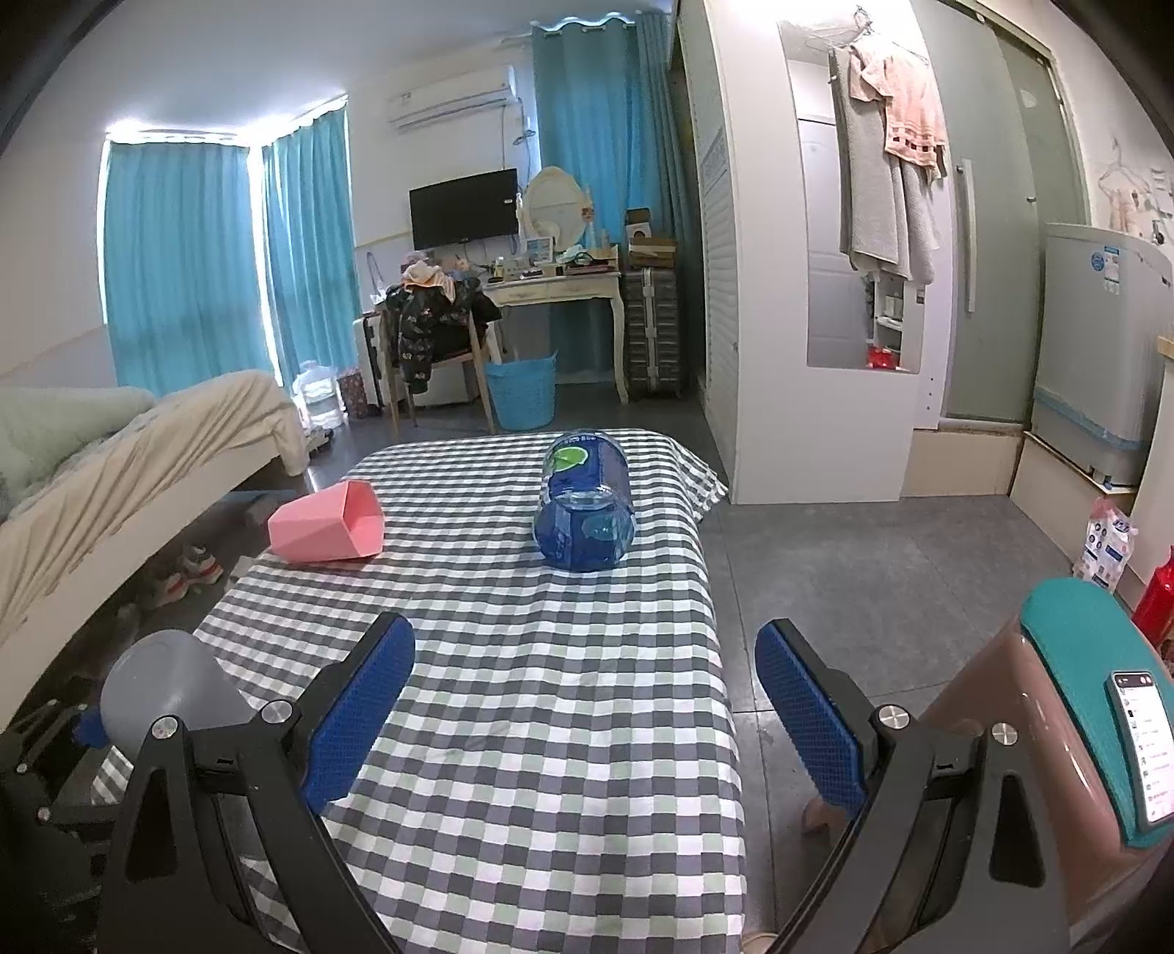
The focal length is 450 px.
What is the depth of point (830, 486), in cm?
126.9
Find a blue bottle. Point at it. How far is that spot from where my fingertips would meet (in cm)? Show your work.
Where the fingertips would meet: pixel (590, 617), depth ≈ 12.9 cm
Blue bottle: pixel (585, 525), depth ≈ 28.9 cm
Ahead = object depth - fingertip depth = 28.9 - 12.9 = 16.0 cm
Right of the fingertips ≈ -0.2 cm
Down from the fingertips ≈ -1.6 cm
Distance = √(ahead² + right² + down²) = √(16.0² + (-0.2)² + (-1.6)²) = 16.1 cm
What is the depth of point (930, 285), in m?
0.935
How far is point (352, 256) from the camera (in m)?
2.619
